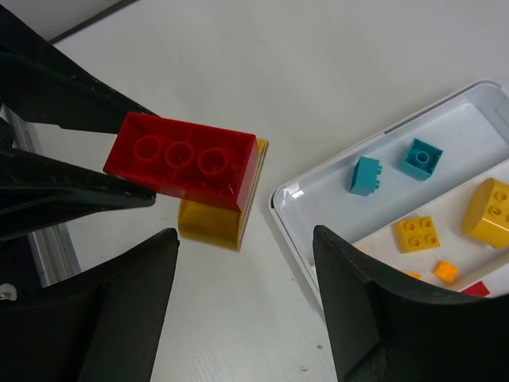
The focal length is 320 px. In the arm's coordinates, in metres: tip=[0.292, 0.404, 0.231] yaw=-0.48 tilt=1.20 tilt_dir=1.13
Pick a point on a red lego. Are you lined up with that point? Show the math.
Red lego: at (200, 163)
Where the gripper would land if lowered straight down: (245, 234)
Error right in the picture ~ -0.017 m
Error up in the picture ~ 0.028 m
Picture right, in the arm's axes = (cos(yaw), sin(yaw)) = (cos(-0.48), sin(-0.48)) = (0.887, -0.462)
Picture up, in the arm's axes = (-sin(yaw), cos(yaw)) = (0.462, 0.887)
Move = error right * picture right + error up * picture up = -0.017 * (0.887, -0.462) + 0.028 * (0.462, 0.887) = (-0.002, 0.033) m
New position = tip + move = (0.292, 0.404) + (-0.002, 0.033) = (0.290, 0.437) m
Length of the move = sqrt((-0.002)**2 + 0.033**2) = 0.033 m
Lined up (within 0.02 m)? 0.033 >= 0.02, so no
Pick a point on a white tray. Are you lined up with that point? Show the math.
White tray: at (467, 123)
Where the gripper would land if lowered straight down: (245, 234)
Error right in the picture ~ 0.224 m
Error up in the picture ~ 0.155 m
Picture right, in the arm's axes = (cos(yaw), sin(yaw)) = (cos(-0.48), sin(-0.48)) = (0.887, -0.462)
Picture up, in the arm's axes = (-sin(yaw), cos(yaw)) = (0.462, 0.887)
Move = error right * picture right + error up * picture up = 0.224 * (0.887, -0.462) + 0.155 * (0.462, 0.887) = (0.270, 0.034) m
New position = tip + move = (0.292, 0.404) + (0.270, 0.034) = (0.562, 0.438) m
Length of the move = sqrt(0.270**2 + 0.034**2) = 0.272 m
Lined up (within 0.02 m)? 0.272 >= 0.02, so no
